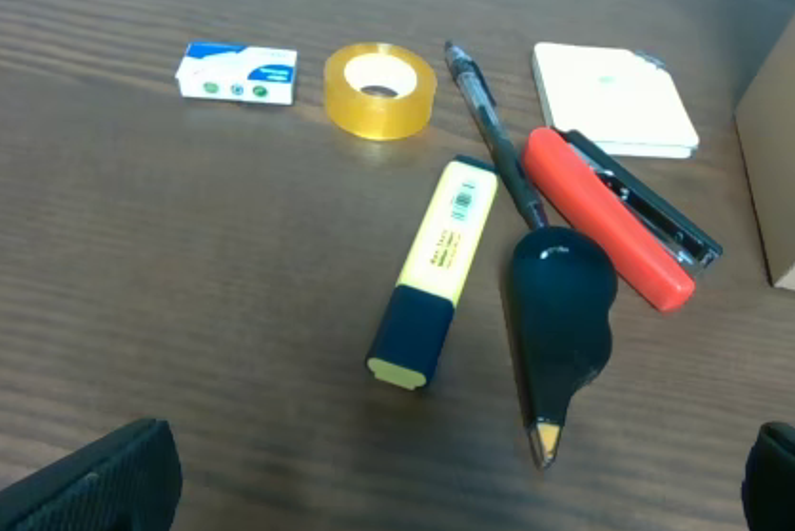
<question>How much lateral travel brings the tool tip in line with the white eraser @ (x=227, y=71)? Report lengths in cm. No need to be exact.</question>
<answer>Left 11 centimetres</answer>
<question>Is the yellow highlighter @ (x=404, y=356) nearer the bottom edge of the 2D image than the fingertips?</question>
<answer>No</answer>
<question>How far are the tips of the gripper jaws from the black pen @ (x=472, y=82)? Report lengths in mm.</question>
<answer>About 261 millimetres</answer>
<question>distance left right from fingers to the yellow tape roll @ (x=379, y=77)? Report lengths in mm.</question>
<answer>Left 39 millimetres</answer>
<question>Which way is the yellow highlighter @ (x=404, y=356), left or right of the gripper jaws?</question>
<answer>Left</answer>
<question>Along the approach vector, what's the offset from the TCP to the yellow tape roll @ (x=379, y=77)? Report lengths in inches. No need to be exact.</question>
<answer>About 10 inches</answer>
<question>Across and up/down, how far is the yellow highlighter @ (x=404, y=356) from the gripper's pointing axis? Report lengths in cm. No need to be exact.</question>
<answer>Left 2 centimetres, down 6 centimetres</answer>
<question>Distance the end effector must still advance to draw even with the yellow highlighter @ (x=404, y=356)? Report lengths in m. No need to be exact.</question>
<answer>About 0.10 metres</answer>
